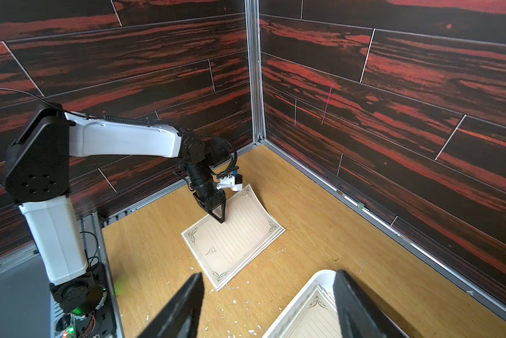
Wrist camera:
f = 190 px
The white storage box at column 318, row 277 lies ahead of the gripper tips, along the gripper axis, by 25.1 centimeters.
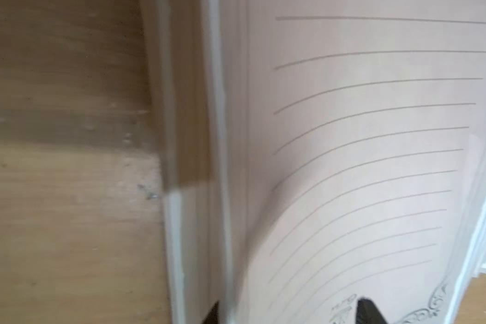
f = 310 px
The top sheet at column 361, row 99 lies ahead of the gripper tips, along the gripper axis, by 5.8 centimeters.
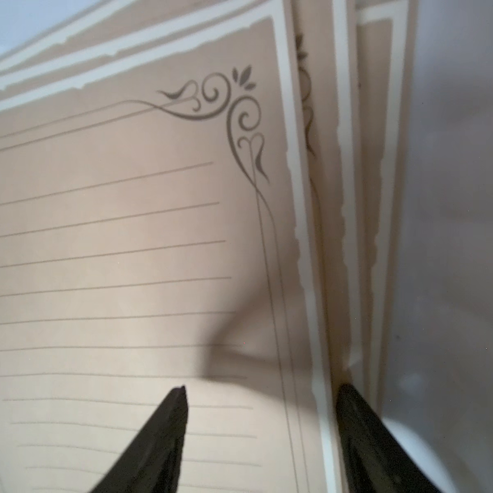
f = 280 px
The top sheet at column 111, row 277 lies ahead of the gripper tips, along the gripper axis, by 2.4 centimeters.
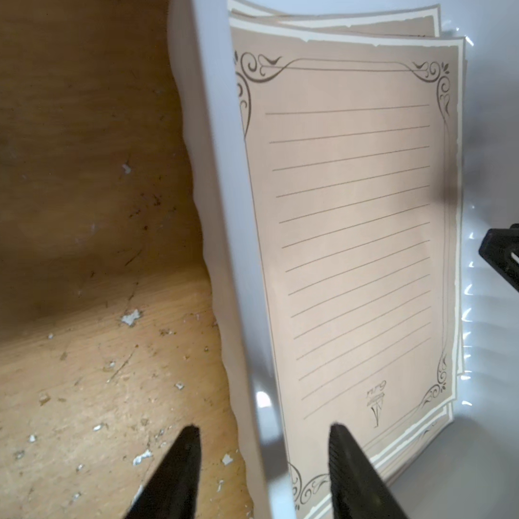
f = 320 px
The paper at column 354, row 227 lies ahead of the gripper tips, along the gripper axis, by 10.9 centimeters.
